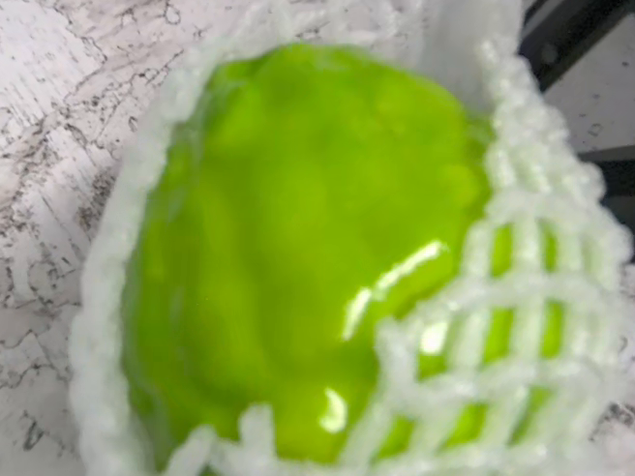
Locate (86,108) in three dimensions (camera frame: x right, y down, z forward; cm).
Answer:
(-6.4, -3.3, 17.0)

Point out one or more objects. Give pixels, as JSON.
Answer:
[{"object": "green custard apple", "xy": [287, 224]}, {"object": "white foam mesh net", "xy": [538, 258]}]

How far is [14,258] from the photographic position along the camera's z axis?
5.70 inches

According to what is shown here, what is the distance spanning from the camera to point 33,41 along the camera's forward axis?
176 millimetres

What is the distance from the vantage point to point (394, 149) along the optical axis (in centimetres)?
8.3

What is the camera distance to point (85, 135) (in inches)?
6.53

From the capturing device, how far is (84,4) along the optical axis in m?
0.19

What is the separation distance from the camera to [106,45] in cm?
18.3

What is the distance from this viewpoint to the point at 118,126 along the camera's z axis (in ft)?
0.56

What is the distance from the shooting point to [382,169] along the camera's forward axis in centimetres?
8.1

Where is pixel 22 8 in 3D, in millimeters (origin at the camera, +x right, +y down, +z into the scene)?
(-90, -66, 182)
